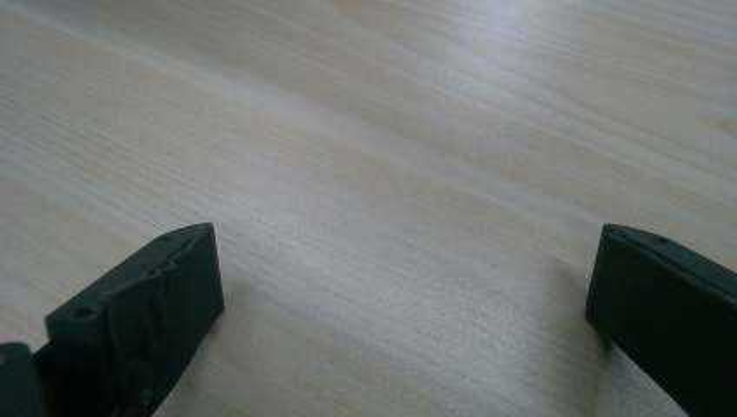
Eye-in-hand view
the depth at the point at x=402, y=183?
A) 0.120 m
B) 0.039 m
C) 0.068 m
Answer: A) 0.120 m
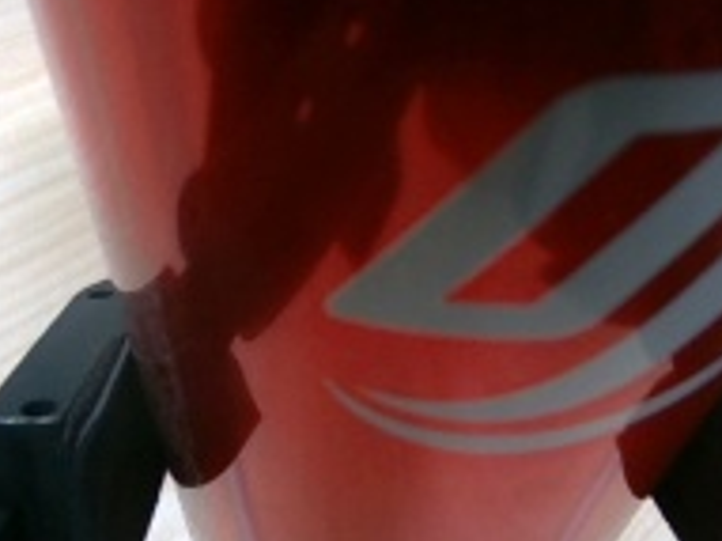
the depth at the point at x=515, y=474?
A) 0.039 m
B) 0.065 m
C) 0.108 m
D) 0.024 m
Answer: B) 0.065 m
